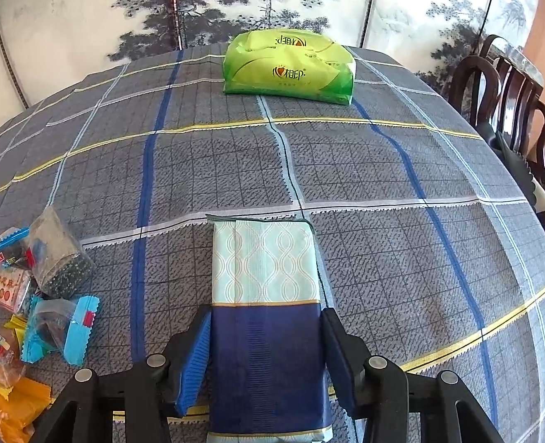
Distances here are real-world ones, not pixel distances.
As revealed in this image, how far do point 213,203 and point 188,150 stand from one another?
0.06 metres

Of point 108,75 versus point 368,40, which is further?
point 368,40

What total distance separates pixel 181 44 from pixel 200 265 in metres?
0.57

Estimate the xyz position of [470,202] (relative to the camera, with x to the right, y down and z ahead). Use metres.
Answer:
(0.182, -0.022, 0.181)

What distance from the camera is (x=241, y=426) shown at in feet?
0.26

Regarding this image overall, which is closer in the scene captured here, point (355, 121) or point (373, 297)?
point (373, 297)

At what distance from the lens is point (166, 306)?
0.12 metres

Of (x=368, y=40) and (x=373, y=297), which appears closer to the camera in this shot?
(x=373, y=297)

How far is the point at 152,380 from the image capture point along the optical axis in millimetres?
60

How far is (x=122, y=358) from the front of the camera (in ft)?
0.34

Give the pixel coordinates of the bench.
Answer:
(517, 107)

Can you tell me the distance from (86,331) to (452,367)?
210 millimetres

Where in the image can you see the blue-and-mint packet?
(266, 297)

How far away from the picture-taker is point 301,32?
0.760 feet

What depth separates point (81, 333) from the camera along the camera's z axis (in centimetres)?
9.5

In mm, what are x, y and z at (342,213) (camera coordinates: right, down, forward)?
(46, -6, 162)

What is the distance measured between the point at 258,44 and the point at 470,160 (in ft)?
0.87

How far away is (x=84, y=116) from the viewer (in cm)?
24.2

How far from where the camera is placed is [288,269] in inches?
4.72
